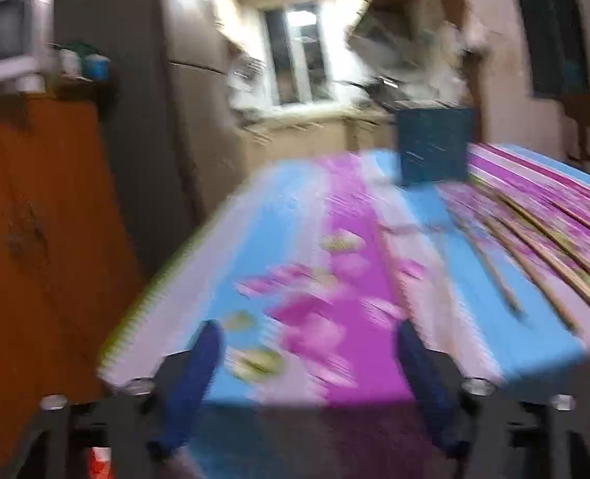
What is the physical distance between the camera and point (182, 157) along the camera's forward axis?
93.9 cm

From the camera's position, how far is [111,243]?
854 mm

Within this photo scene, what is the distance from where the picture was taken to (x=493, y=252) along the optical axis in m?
0.291

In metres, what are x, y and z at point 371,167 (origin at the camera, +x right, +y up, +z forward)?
(0.176, 0.168, 0.713)

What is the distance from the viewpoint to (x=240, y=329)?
0.850 ft

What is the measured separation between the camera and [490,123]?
4.744ft

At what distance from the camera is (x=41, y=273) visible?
1.823 feet

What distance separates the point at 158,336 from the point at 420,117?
47.8 centimetres

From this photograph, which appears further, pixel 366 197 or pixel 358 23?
pixel 358 23

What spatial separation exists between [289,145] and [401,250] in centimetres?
309.7

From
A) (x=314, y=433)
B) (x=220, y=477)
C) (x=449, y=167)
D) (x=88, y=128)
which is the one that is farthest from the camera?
(x=88, y=128)

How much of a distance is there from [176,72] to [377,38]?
7.381 feet

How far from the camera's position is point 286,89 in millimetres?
3512

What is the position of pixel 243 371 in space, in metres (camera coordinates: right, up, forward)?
(-0.037, -0.094, 0.213)

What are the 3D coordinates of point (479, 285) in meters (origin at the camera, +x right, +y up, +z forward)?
(0.164, -0.041, 0.249)

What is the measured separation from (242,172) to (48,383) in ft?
3.724

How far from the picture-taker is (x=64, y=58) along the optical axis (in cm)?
60.8

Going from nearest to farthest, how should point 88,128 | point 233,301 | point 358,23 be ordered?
1. point 233,301
2. point 88,128
3. point 358,23

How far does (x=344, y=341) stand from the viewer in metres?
0.226

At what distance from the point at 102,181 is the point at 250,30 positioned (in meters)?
3.268

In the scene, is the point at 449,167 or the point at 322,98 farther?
the point at 322,98

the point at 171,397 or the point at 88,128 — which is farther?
the point at 88,128

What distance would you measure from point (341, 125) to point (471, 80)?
70.95 inches
